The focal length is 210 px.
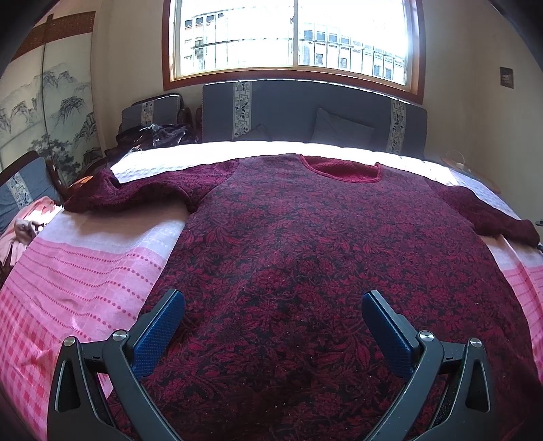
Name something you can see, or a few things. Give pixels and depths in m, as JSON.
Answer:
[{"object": "grey padded headboard", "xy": [305, 112], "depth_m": 1.105}, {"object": "dark red floral sweater", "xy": [322, 254], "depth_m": 0.179}]

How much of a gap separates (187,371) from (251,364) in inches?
1.49

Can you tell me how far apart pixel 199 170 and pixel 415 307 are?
381mm

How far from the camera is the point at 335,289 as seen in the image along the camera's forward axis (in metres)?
0.153

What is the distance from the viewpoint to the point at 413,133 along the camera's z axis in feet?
3.470

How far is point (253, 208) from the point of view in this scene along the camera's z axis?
248 millimetres

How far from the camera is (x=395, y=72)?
1.116 meters

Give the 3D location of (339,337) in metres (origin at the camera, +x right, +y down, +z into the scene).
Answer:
(0.045, 0.073, 0.122)

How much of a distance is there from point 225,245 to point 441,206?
353 mm

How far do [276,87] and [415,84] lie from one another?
3.621ft

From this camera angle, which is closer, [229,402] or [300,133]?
[229,402]

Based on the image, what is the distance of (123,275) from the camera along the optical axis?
0.156 m

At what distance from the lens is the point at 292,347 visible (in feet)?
0.365

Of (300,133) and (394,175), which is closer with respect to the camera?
(394,175)

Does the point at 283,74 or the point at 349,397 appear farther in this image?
the point at 283,74

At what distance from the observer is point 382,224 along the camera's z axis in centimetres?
23.2

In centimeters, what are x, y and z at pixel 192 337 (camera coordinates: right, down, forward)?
(-5.5, 7.4, 12.3)

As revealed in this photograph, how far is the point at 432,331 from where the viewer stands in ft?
0.370
